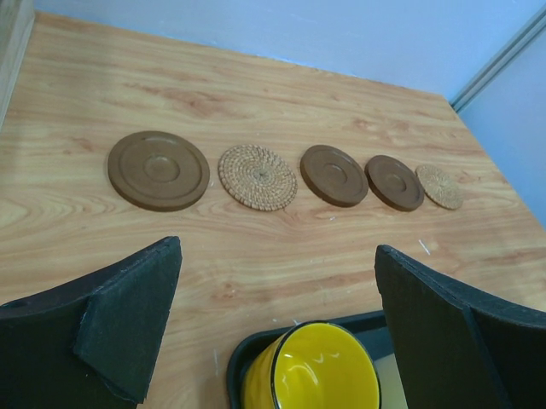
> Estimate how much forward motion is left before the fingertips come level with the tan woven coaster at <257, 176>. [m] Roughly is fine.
0.23 m
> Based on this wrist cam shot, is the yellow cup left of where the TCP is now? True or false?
false
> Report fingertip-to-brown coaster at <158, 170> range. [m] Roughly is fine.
0.27 m
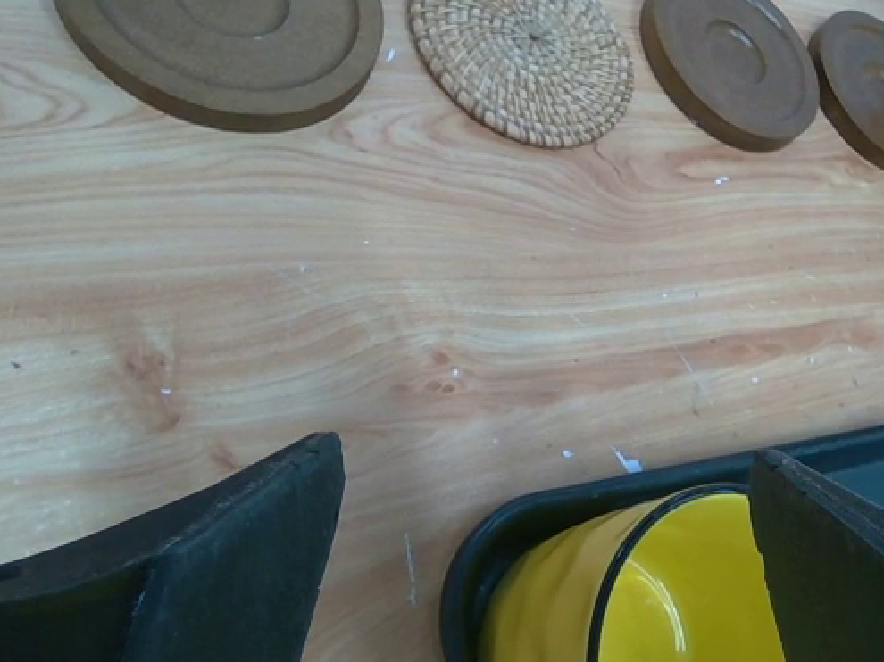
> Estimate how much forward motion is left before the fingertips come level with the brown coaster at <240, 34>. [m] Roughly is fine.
0.17 m
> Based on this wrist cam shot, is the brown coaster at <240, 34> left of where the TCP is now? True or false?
true
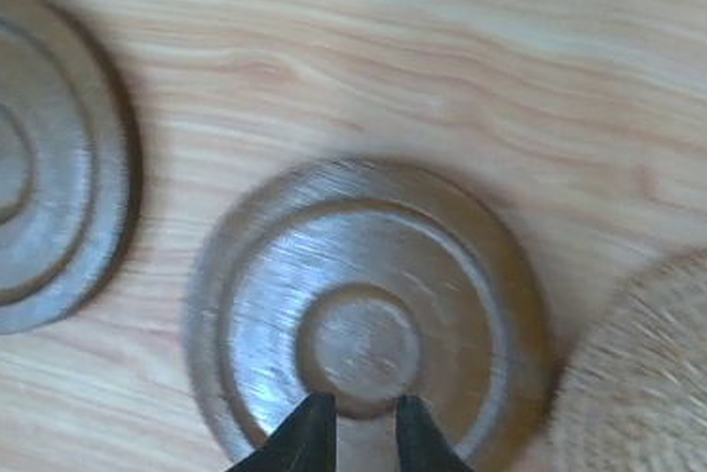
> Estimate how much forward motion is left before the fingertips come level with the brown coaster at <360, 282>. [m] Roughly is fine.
0.06 m
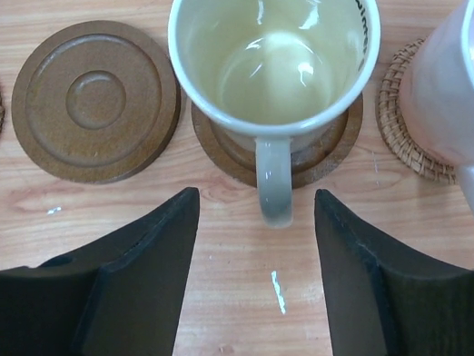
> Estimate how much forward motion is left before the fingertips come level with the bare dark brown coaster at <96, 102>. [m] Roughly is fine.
0.09 m
